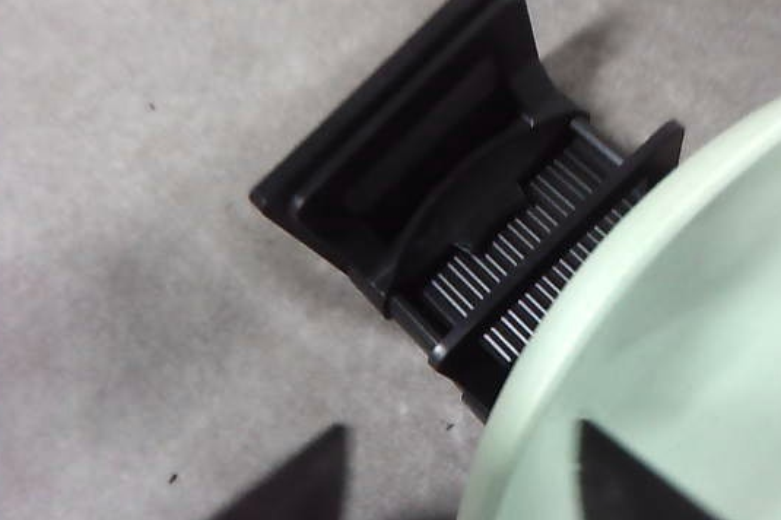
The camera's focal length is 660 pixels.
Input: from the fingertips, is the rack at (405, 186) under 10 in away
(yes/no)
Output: yes
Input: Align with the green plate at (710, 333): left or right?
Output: right
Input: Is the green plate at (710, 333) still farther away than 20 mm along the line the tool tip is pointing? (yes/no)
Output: yes
